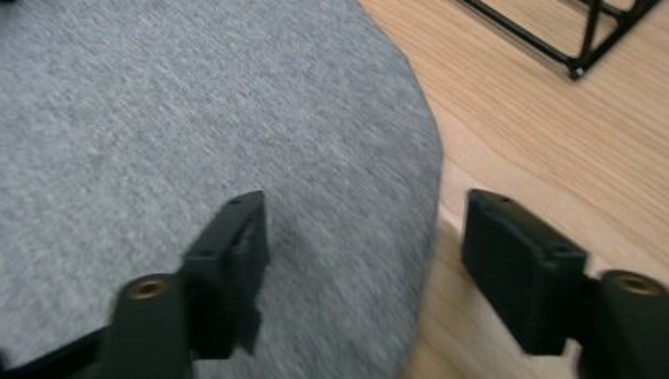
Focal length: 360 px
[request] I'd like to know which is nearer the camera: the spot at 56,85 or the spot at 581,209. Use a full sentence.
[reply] Of the spot at 581,209 and the spot at 56,85, the one nearer the lens is the spot at 581,209.
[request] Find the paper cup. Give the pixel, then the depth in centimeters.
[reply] I don't see the paper cup anywhere in the frame.
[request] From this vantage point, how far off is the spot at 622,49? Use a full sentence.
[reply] The spot at 622,49 is at a depth of 13.4 cm.
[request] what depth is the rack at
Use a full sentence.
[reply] Looking through the camera, the rack is about 12.7 cm away.
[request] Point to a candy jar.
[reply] No candy jar in view, so I can't say.
